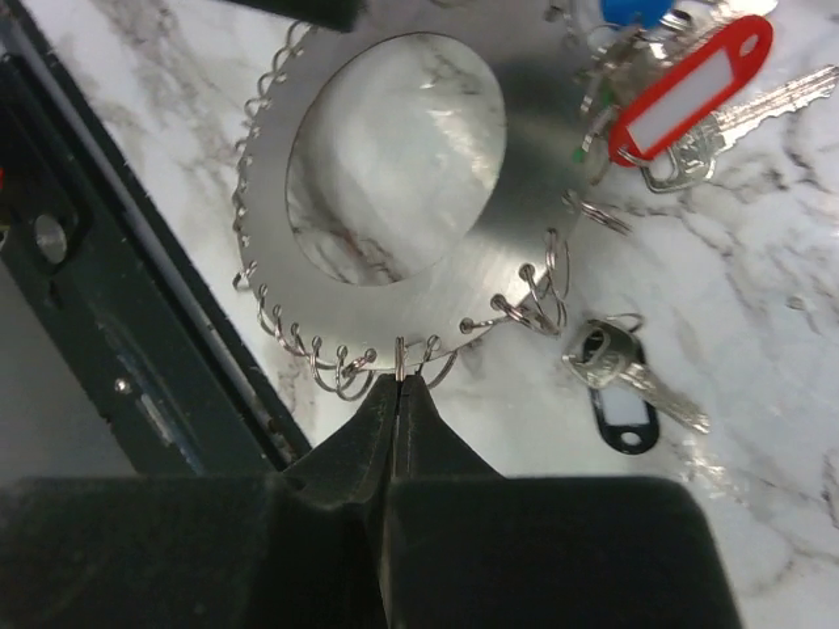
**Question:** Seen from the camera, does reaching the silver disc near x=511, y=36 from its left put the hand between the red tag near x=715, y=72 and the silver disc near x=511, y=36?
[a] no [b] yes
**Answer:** a

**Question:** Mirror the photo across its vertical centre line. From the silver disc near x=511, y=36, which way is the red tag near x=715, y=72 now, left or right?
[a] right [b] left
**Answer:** b

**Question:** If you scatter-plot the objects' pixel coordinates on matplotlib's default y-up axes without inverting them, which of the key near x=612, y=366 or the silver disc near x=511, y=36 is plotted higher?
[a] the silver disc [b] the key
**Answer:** b

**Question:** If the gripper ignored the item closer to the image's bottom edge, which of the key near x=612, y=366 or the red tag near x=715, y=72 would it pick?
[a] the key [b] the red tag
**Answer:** b

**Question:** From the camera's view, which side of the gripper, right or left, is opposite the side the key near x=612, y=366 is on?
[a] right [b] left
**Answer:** b

